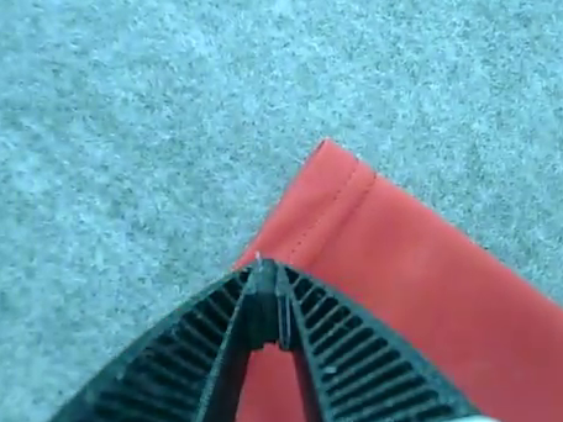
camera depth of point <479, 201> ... 7.0 inches
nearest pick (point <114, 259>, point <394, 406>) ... point <394, 406>
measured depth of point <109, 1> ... 6.7 inches
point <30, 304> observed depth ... 5.9 inches
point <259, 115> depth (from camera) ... 6.7 inches
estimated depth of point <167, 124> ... 6.5 inches
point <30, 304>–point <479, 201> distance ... 5.3 inches
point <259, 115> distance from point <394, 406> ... 4.2 inches
